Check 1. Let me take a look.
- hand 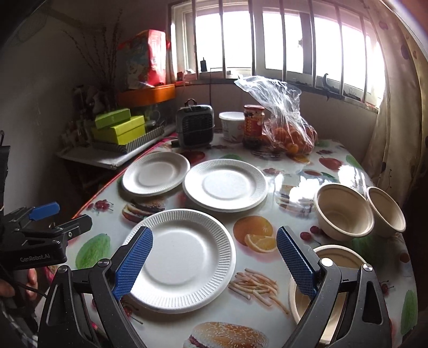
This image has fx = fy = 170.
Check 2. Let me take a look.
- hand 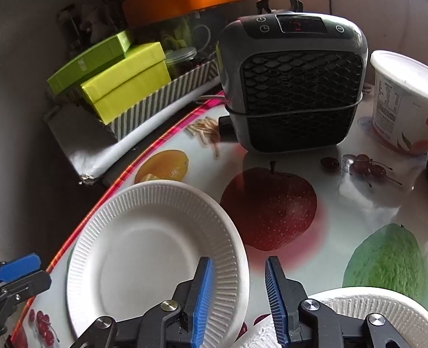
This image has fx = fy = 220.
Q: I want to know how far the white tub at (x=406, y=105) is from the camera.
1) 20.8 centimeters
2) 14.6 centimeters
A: 2) 14.6 centimeters
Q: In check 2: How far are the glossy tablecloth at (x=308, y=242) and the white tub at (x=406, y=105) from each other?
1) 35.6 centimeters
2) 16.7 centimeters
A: 2) 16.7 centimeters
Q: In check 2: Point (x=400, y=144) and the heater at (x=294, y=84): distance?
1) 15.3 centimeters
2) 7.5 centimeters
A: 1) 15.3 centimeters
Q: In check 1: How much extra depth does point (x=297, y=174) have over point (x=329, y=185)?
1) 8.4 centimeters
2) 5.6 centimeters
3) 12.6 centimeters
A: 3) 12.6 centimeters
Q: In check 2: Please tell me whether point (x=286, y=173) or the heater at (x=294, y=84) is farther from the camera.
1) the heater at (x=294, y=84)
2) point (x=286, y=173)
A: 2) point (x=286, y=173)
